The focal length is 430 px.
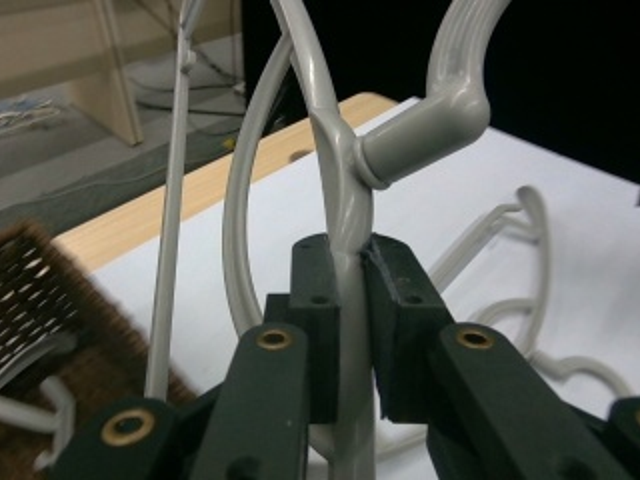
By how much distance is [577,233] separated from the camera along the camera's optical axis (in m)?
0.50

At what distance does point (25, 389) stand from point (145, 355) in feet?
0.53

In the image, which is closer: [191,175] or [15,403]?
[15,403]

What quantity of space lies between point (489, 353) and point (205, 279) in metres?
0.37

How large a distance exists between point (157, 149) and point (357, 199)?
1.80 metres

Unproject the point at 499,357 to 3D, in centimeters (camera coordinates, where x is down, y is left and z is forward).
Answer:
(1.8, -2.8, 6.7)

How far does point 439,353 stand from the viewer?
2.80 inches

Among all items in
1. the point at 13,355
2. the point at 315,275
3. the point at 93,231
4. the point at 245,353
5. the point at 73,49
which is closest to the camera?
the point at 245,353

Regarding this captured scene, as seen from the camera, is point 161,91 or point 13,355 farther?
point 161,91

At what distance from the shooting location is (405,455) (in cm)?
30.4

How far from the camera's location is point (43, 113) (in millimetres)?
1865

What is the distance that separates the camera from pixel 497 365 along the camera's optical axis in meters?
0.07

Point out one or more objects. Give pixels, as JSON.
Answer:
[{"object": "grey plastic hanger", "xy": [335, 151]}]

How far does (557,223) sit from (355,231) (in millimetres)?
486

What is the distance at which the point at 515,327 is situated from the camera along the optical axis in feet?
1.30

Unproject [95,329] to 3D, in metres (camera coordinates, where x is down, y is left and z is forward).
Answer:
(0.065, 0.165, 0.312)

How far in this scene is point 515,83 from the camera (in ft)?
3.33

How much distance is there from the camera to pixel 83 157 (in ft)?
5.48
